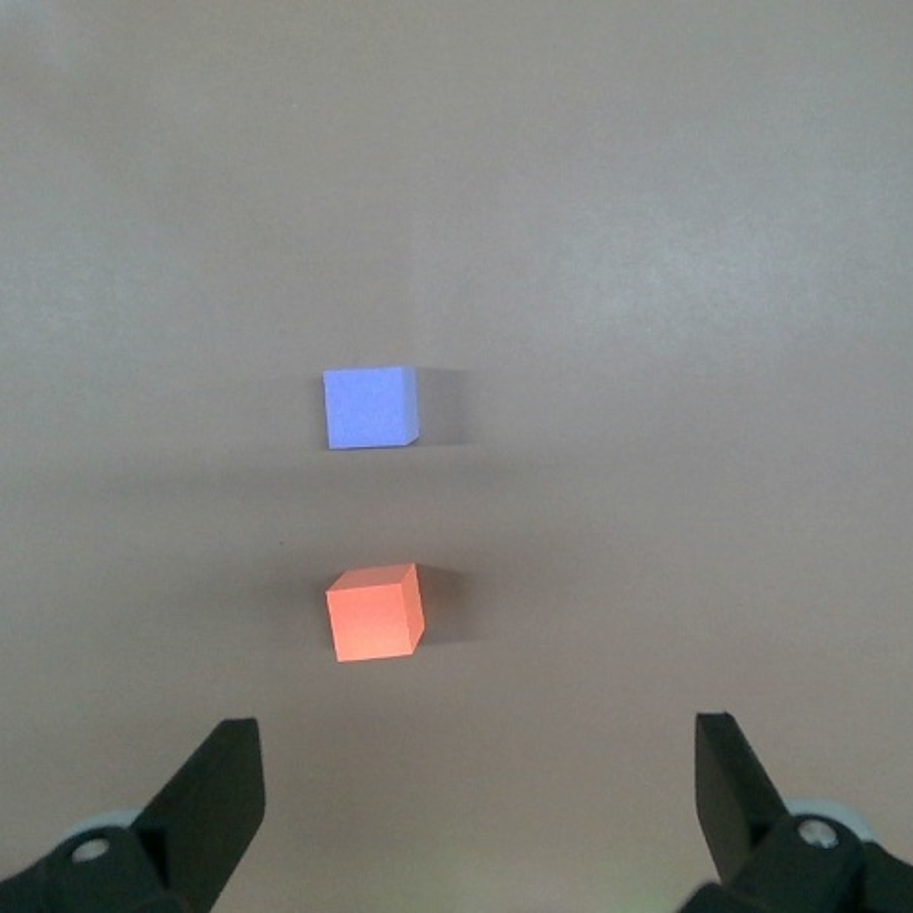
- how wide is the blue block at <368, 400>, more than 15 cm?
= No.
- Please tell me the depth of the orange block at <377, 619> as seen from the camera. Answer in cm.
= 58.6
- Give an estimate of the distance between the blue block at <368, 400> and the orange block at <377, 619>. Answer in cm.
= 17.5
